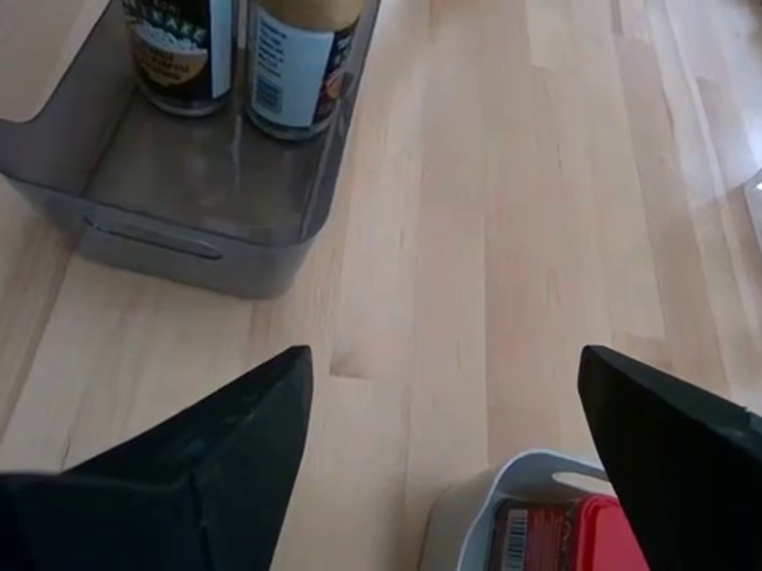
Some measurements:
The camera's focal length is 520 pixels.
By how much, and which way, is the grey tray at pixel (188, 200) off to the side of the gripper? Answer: left by 5.3 in
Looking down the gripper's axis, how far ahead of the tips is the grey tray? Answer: about 8.0 in
